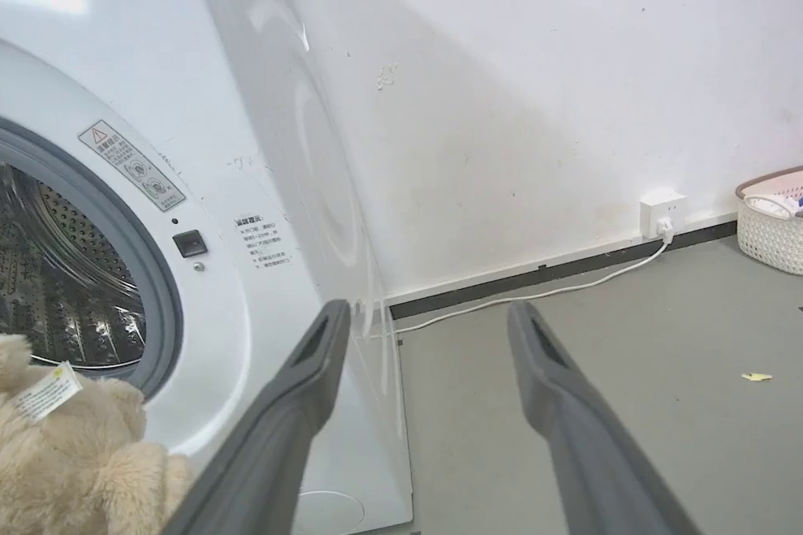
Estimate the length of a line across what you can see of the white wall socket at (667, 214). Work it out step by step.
True span ≈ 11.2 cm
Opposite edges: (640, 214), (686, 214)
Apparent span = 686 - 640 = 46 px
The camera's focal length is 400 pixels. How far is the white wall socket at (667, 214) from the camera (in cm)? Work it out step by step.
Depth = focal length * true span / apparent span = 400 * 11.2 / 46 = 97.4 cm
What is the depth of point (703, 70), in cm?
79.5
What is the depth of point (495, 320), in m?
0.933
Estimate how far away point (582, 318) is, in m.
0.870
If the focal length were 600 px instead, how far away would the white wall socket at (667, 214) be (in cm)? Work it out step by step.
Depth = focal length * true span / apparent span = 600 * 11.2 / 46 = 146.1 cm
